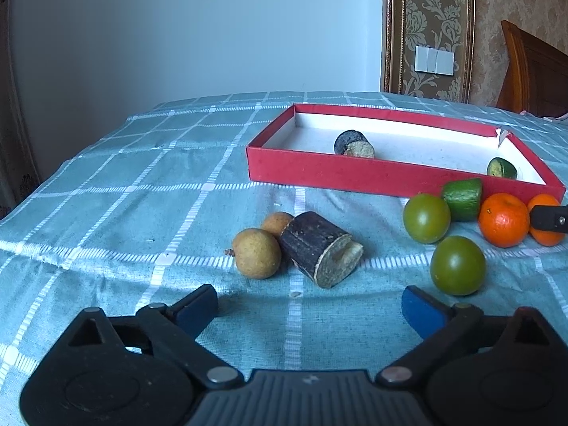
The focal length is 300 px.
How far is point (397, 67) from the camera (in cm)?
84.8
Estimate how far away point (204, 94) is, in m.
0.82
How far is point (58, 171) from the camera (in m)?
0.33
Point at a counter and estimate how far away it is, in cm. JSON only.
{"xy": [100, 188], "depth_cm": 27.5}
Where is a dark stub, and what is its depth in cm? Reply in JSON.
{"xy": [319, 252], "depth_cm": 15.4}
